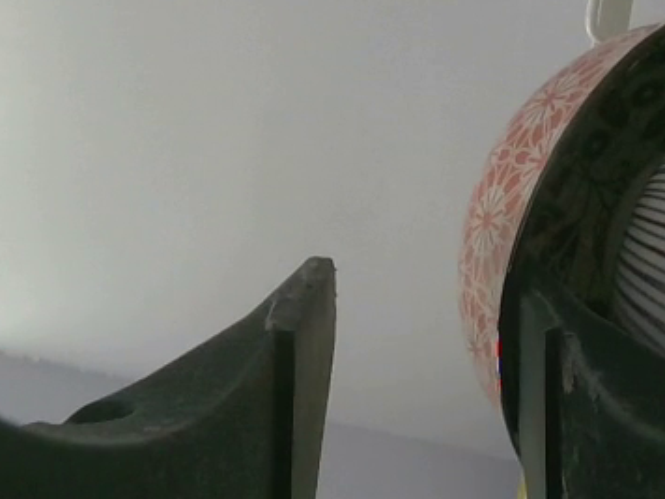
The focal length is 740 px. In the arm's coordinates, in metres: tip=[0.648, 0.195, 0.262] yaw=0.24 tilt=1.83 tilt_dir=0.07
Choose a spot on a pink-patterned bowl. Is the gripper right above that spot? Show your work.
Pink-patterned bowl: pixel (576, 152)
Going straight down, the gripper lands at: (467, 282)
Error right in the image ≈ 0.008 m
Error up in the image ≈ -0.030 m (measured in the arm's xy plane; from this camera angle, the point appears above the landing spot)
Image right, in the arm's axes = (cos(yaw), sin(yaw)) = (cos(0.24), sin(0.24)) = (0.971, 0.238)
Image up, in the arm's axes = (-sin(yaw), cos(yaw)) = (-0.238, 0.971)
Move = error right * image right + error up * image up = 0.008 * (0.971, 0.238) + (-0.030) * (-0.238, 0.971) = (0.015, -0.027) m
Target = tip + move = (0.648, 0.195) + (0.015, -0.027) = (0.663, 0.168) m
Length of the move = sqrt(0.015^2 + (-0.027)^2) = 0.031 m
Lined up (within 0.02 m)? 0.031 >= 0.02, so no
